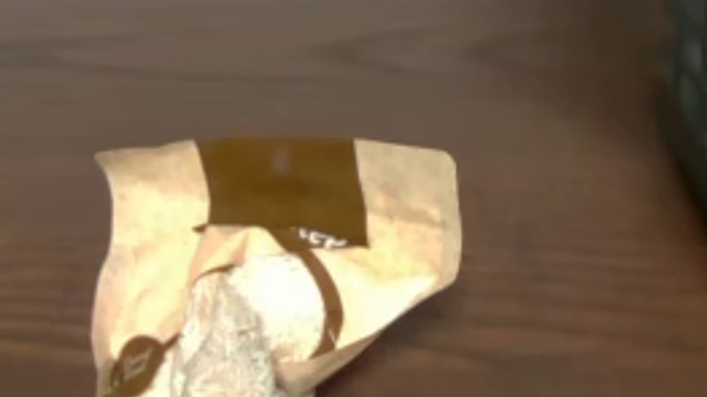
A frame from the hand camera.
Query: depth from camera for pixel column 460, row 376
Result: about 12.8 in
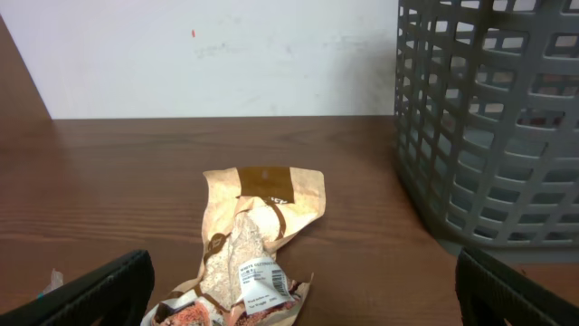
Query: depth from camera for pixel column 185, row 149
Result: about 20.3 in
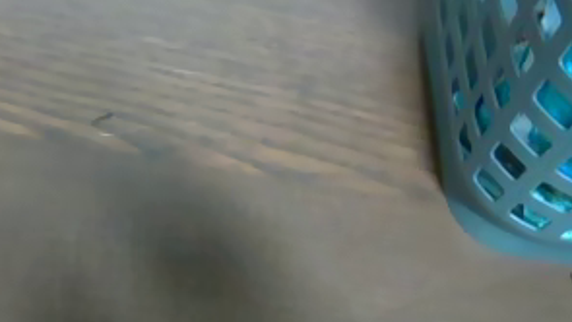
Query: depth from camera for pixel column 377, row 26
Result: about 18.8 in
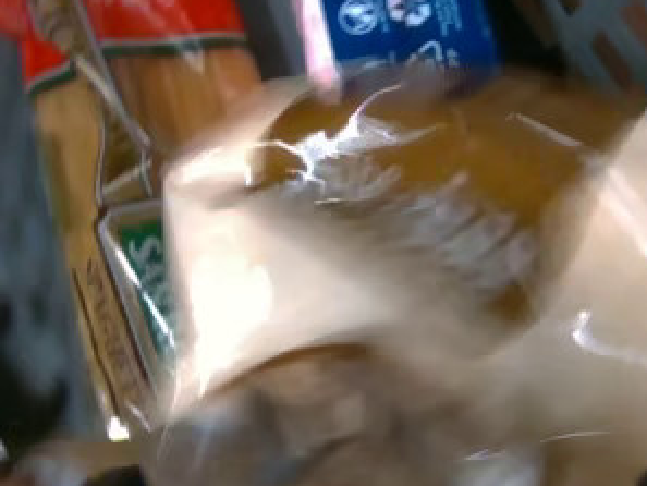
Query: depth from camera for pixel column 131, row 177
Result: about 9.5 in
